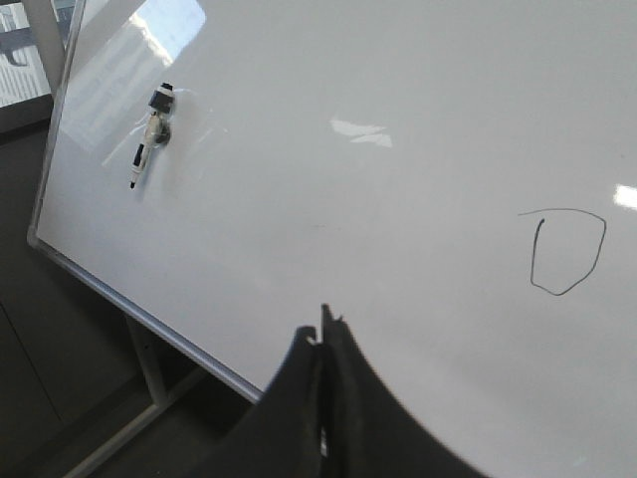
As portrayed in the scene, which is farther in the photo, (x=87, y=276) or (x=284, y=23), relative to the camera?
(x=87, y=276)

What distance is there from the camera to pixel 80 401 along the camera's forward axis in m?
1.151

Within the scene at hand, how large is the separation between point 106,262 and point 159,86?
0.255 m

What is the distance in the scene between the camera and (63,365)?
3.559 feet

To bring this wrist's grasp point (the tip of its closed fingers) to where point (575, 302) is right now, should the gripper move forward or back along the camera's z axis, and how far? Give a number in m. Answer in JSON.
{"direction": "forward", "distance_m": 0.249}

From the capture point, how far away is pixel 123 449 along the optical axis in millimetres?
1176

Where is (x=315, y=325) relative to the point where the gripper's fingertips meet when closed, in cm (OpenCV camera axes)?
(-0.3, 6.7, 37.9)

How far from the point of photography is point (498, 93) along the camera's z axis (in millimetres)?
402

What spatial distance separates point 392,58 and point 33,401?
1059 mm

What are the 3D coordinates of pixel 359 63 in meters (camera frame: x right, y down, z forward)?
(0.043, -0.159, 0.475)

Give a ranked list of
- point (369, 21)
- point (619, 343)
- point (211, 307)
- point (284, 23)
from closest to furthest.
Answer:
point (619, 343), point (369, 21), point (284, 23), point (211, 307)

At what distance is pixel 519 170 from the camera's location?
0.391 meters

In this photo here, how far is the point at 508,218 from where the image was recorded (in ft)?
1.295

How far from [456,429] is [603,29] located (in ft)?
1.089

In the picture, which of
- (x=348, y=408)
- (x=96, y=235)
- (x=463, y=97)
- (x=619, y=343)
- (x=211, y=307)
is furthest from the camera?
(x=96, y=235)

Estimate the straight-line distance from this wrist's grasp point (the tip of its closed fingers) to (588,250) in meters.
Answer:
0.316

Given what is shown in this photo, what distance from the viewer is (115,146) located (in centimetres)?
68.5

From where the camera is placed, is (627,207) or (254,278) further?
(254,278)

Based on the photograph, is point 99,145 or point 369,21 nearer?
point 369,21

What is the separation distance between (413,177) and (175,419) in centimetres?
102.3

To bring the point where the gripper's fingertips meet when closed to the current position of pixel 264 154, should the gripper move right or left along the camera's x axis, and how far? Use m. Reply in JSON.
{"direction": "left", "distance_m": 0.059}

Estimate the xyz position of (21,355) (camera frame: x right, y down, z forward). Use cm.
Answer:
(-59.5, 25.8, 100.1)

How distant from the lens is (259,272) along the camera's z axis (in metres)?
0.538

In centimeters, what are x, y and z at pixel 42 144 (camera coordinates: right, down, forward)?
(-47.6, -14.4, 86.1)

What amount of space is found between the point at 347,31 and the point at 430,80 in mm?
105

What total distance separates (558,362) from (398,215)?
0.567 feet

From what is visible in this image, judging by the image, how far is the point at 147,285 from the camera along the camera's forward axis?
64.0 centimetres
